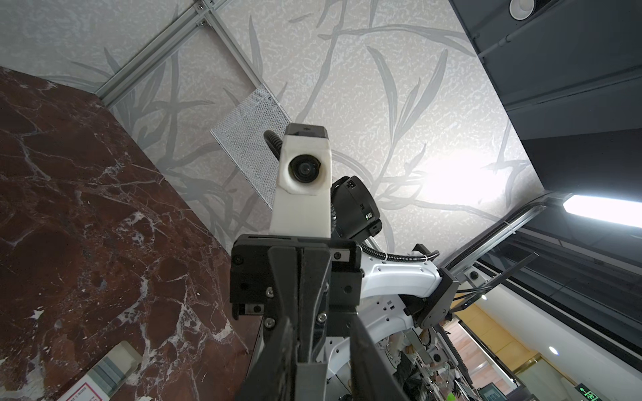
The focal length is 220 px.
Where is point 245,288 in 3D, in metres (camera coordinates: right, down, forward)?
(-0.058, 0.065, 0.177)

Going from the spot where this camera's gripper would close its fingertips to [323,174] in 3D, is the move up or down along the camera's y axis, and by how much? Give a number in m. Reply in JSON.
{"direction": "up", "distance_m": 0.066}

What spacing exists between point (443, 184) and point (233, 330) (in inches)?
28.30

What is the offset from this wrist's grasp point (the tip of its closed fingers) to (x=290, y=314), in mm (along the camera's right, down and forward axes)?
(-14, 4, 21)

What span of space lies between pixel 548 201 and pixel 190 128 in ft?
3.681

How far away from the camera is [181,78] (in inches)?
25.51

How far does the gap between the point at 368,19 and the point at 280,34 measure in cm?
26.2

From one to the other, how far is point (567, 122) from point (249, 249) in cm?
316.8

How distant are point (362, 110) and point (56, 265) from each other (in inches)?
27.84

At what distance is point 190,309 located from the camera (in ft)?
1.449

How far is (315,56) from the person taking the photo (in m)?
0.660

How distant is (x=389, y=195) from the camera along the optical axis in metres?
0.732

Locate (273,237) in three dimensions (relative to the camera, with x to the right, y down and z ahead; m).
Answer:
(-0.037, 0.027, 0.175)

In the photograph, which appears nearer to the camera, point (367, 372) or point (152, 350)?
point (367, 372)

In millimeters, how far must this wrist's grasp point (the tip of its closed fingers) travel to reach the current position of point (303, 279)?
42

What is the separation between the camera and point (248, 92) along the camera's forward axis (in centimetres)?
66.5

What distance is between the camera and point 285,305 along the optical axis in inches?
4.73

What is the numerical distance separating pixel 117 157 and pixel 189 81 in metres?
0.277

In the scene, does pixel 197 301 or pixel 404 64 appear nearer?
pixel 197 301

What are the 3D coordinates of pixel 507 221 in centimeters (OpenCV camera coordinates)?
(62.8, 6.8, 75.3)

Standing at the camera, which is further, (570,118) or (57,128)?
(570,118)

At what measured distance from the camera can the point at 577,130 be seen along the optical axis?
2080 mm

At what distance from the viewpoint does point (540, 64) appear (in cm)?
204.6

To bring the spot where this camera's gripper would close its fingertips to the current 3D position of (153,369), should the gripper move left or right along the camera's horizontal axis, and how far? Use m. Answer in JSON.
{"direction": "left", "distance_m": 0.241}

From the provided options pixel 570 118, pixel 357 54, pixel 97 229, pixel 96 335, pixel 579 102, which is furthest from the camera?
pixel 570 118

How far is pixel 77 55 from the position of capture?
0.510 metres

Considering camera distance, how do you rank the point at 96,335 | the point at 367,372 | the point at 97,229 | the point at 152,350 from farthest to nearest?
the point at 97,229 > the point at 152,350 > the point at 96,335 > the point at 367,372
